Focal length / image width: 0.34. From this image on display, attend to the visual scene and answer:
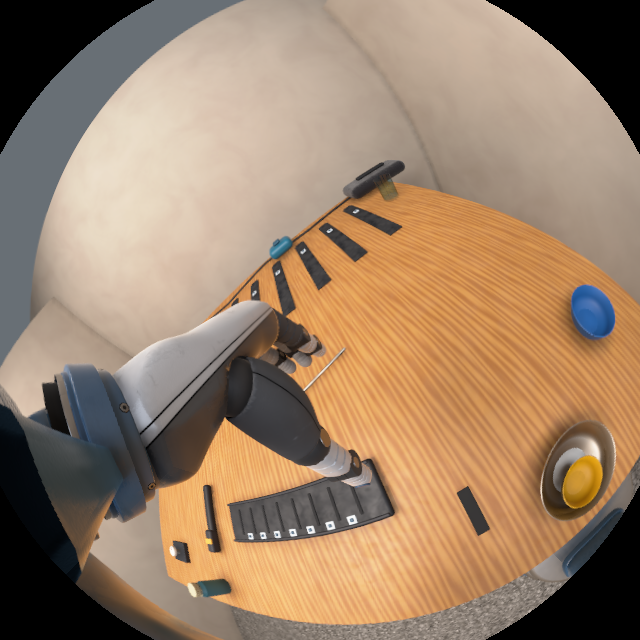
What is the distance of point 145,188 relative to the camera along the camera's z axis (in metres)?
0.955

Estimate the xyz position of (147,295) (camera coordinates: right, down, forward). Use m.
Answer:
(-1.457, -0.207, 1.422)

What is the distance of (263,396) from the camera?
0.314 ft

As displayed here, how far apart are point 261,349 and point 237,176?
4.929 ft

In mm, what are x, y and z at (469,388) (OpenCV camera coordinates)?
(298, 137, 347)

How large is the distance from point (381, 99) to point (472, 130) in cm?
72.2

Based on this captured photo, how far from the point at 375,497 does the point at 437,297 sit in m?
0.488

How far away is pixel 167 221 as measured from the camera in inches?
45.90

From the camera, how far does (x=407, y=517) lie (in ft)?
0.868

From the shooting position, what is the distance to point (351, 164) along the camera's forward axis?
4.263ft

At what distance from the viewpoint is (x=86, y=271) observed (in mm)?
1049

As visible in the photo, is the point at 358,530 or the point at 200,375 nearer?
the point at 200,375

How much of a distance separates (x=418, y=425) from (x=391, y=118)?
1.937 meters

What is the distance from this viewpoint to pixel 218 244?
1408mm

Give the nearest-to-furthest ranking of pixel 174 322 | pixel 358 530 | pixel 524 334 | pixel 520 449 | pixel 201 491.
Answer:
1. pixel 520 449
2. pixel 358 530
3. pixel 524 334
4. pixel 201 491
5. pixel 174 322

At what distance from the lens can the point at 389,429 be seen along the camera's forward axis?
0.401 metres

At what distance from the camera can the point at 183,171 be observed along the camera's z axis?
3.287ft

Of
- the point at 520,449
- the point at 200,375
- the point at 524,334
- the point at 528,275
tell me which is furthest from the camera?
the point at 528,275

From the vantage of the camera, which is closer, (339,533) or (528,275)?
(339,533)

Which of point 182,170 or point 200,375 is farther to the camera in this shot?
point 182,170

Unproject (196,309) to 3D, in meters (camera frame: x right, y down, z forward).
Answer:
(-1.063, -0.090, 1.660)

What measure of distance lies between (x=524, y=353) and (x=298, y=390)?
46.9cm

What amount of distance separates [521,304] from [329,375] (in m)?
0.529
